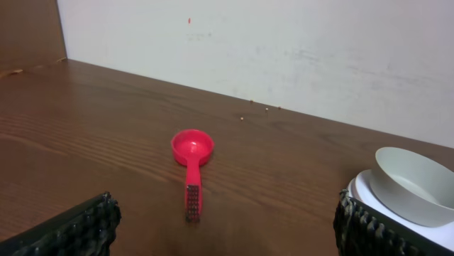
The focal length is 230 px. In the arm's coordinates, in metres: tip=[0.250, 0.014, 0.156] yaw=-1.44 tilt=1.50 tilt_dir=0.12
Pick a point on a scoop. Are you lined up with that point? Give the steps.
Scoop: at (193, 144)
Spot straight below the gripper: below the image
Offset right in the image ~ -0.035 m
Offset up in the image ~ 0.251 m
Image right, in the arm's axes = (cos(yaw), sin(yaw)) = (cos(-1.44), sin(-1.44)) = (0.130, -0.991)
Image up, in the arm's axes = (-sin(yaw), cos(yaw)) = (0.991, 0.130)
Move = offset right * image right + offset up * image up = -0.035 * (0.130, -0.991) + 0.251 * (0.991, 0.130) = (0.244, 0.067) m
Goal = tip + move = (0.250, 0.014) + (0.244, 0.067) = (0.494, 0.081) m
Length of the move = sqrt(0.244**2 + 0.067**2) = 0.253 m
Lined up (within 0.02 m)? 0.253 >= 0.02, so no
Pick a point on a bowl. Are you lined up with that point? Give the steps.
Bowl: at (412, 181)
Spot straight below the gripper: below the image
Offset right in the image ~ 0.306 m
Offset up in the image ~ 0.197 m
Image right, in the arm's axes = (cos(yaw), sin(yaw)) = (cos(-1.44), sin(-1.44)) = (0.130, -0.991)
Image up, in the arm's axes = (-sin(yaw), cos(yaw)) = (0.991, 0.130)
Move = offset right * image right + offset up * image up = 0.306 * (0.130, -0.991) + 0.197 * (0.991, 0.130) = (0.235, -0.278) m
Goal = tip + move = (0.250, 0.014) + (0.235, -0.278) = (0.485, -0.264) m
Length of the move = sqrt(0.235**2 + (-0.278)**2) = 0.364 m
Lined up (within 0.02 m)? 0.364 >= 0.02, so no
